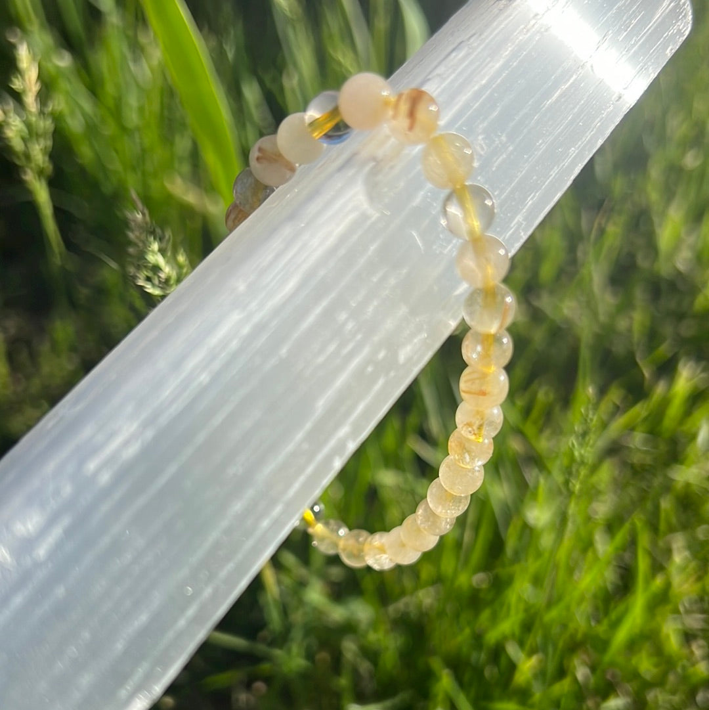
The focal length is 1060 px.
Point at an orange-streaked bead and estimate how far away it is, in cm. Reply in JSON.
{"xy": [489, 308], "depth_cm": 12.7}
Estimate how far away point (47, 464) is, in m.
0.107
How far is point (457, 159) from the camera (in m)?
0.121
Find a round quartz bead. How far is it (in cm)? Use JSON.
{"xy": [365, 101], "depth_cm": 12.1}
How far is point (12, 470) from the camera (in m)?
0.108
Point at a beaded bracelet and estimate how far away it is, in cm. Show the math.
Pixel: (470, 264)
Edge pixels: (367, 72), (448, 527)
Apparent size = √((448 − 367)² + (527 − 72)²) = 462 px
Real size ≈ 5.7 cm
Distance from the camera = focal length × real size / apparent size = 1060 × 5.7 / 462 = 13.1 cm
